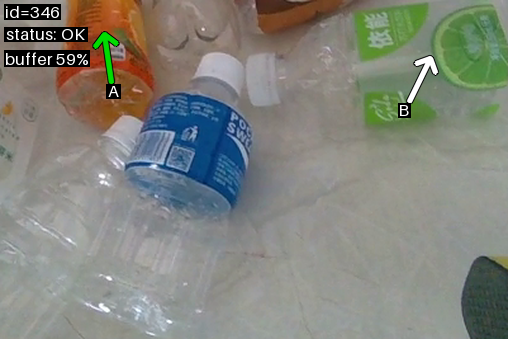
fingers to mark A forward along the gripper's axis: 240 millimeters
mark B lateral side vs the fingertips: Right
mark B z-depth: 256 millimeters
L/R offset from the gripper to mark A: Left: 71 millimeters
